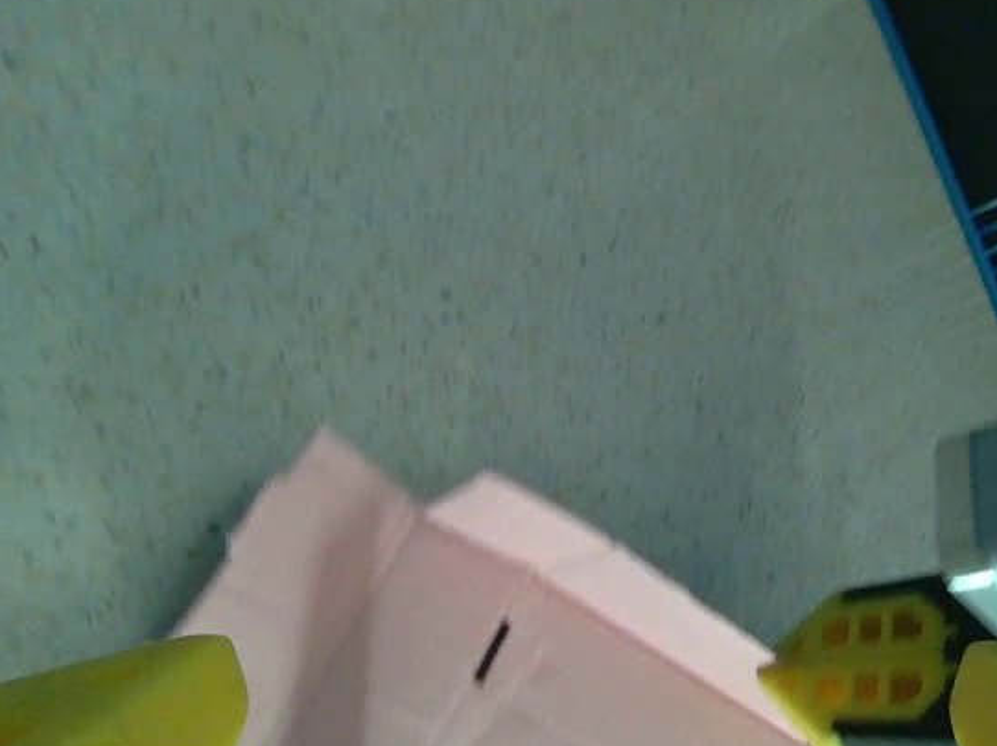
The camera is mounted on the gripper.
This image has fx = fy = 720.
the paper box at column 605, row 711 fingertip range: 16 centimetres
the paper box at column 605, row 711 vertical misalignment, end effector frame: down: 12 centimetres
